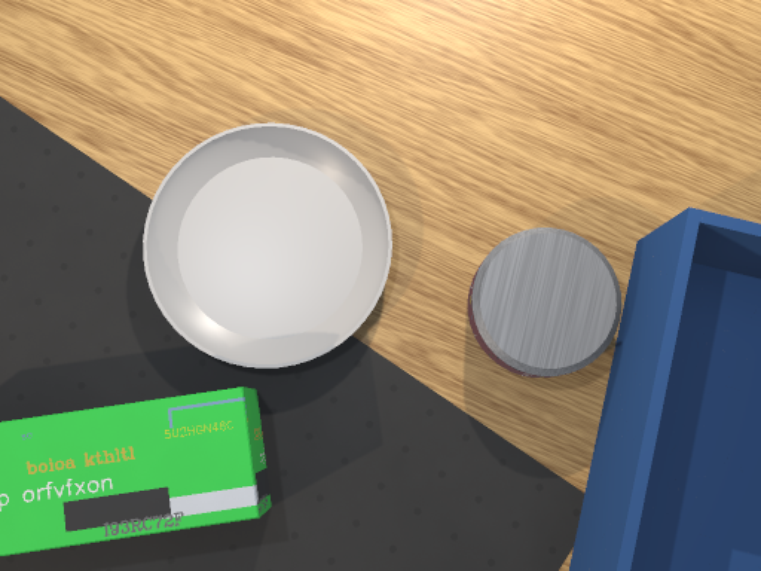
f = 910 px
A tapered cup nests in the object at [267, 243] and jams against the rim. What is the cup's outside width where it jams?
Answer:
14.2 centimeters
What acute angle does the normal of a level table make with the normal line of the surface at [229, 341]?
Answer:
34°
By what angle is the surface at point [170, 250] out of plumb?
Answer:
58°
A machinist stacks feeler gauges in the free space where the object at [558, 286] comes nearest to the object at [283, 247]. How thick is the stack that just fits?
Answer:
4.9 centimeters
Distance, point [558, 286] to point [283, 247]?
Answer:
16.4 centimeters
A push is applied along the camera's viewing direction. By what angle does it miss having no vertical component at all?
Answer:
82°
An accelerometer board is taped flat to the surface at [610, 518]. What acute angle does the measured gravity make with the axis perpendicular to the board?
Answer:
90°
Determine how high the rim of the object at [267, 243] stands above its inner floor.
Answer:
1.2 centimeters
